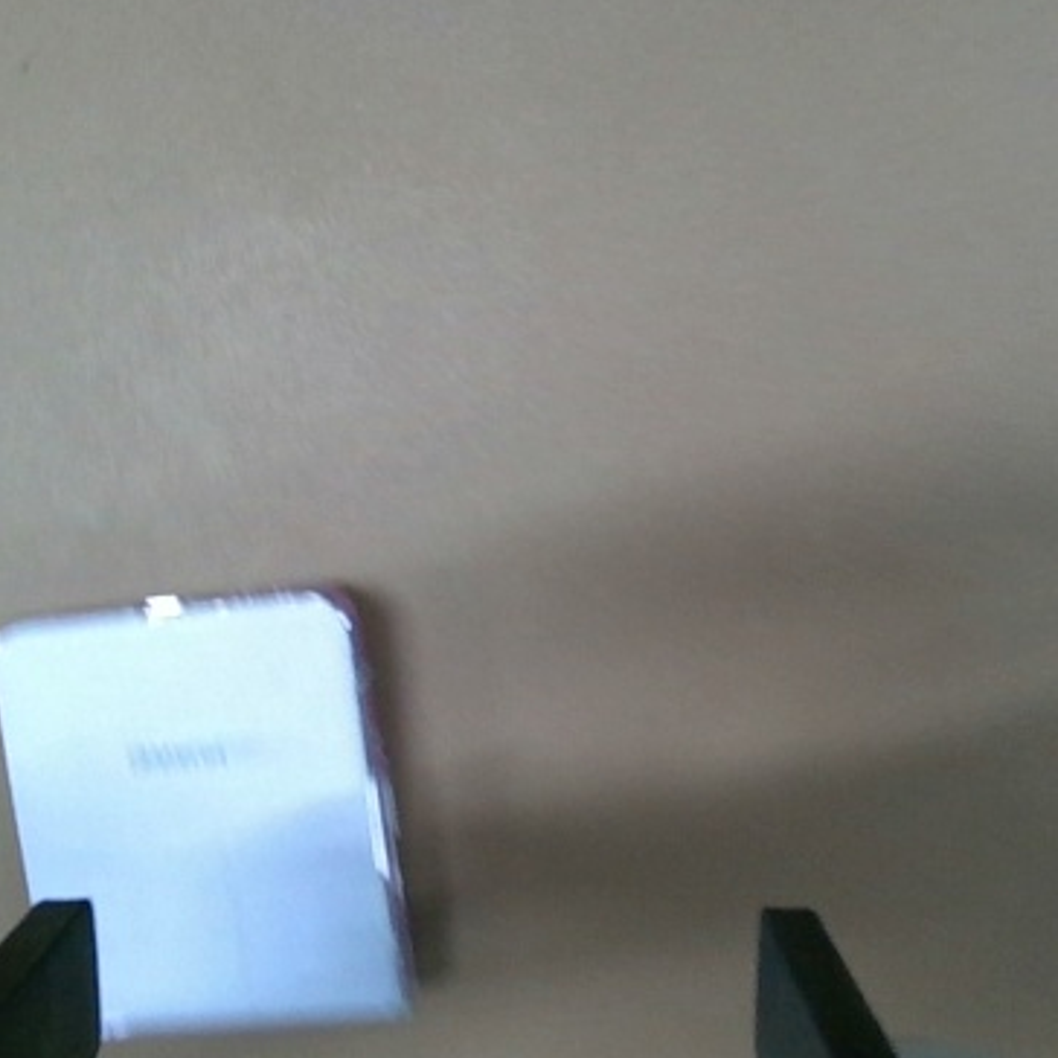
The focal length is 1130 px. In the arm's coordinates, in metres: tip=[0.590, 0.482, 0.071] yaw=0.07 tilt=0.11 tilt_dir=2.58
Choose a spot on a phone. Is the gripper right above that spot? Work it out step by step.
Phone: pixel (193, 818)
Spot straight below the gripper: (488, 796)
Gap right in the image ≈ -0.057 m
Gap up in the image ≈ 0.000 m
Image right, in the arm's axes = (cos(yaw), sin(yaw)) = (cos(0.07), sin(0.07)) = (0.998, 0.070)
Image up, in the arm's axes = (-sin(yaw), cos(yaw)) = (-0.070, 0.998)
Move = gap right * image right + gap up * image up = -0.057 * (0.998, 0.070) + 0.000 * (-0.070, 0.998) = (-0.057, -0.004) m
Target = tip + move = (0.590, 0.482) + (-0.057, -0.004) = (0.533, 0.478) m
Length of the move = sqrt((-0.057)^2 + (-0.004)^2) = 0.057 m
Lined up (within 0.02 m)? 0.057 >= 0.02, so no
